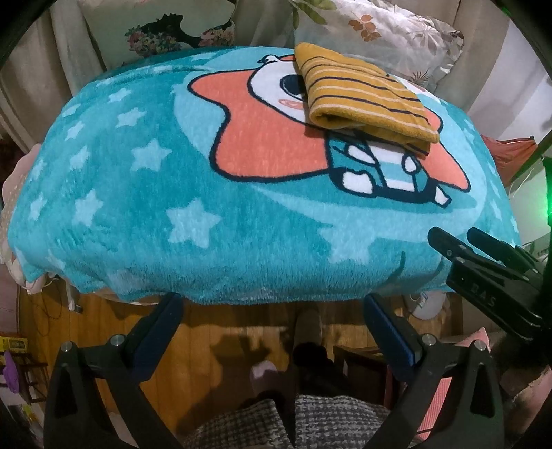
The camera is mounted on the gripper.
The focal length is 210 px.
**Tell me the distance from the camera to the teal cartoon blanket @ (x=155, y=193). (Unit: metres) Reply in plain English.**
The teal cartoon blanket @ (x=155, y=193) is at a depth of 0.199 m.

**Tell me the distance from the camera to the surface at (x=329, y=135). (Unit: metres) Reply in plain English.**
The surface at (x=329, y=135) is at a depth of 0.252 m.

**Tell me the distance from the camera to the surface at (x=120, y=255). (Unit: metres) Reply in plain English.**
The surface at (x=120, y=255) is at a depth of 0.174 m.

**Tell me the distance from the camera to the surface at (x=292, y=309). (Unit: metres) Reply in plain English.**
The surface at (x=292, y=309) is at a depth of 0.877 m.

